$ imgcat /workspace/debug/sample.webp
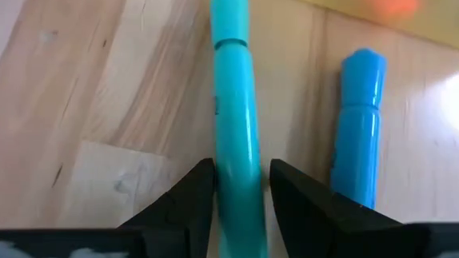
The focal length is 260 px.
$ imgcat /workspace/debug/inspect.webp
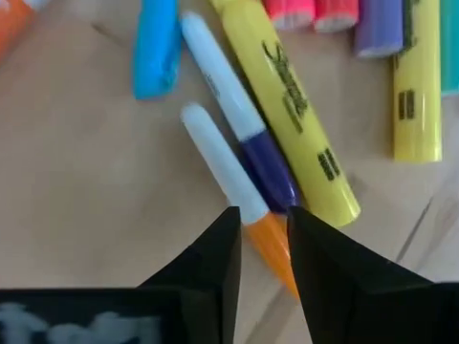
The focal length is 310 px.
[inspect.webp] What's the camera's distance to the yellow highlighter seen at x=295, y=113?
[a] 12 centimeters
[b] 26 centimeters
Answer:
a
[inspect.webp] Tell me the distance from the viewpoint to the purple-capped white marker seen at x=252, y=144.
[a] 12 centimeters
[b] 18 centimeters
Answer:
a
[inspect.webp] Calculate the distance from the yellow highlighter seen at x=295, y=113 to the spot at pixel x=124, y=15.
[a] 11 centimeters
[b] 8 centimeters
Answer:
b
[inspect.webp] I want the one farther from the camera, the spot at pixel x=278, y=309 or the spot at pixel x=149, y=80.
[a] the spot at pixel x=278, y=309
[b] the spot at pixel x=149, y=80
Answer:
a
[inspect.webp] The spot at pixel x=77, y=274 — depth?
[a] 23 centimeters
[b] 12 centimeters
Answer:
b
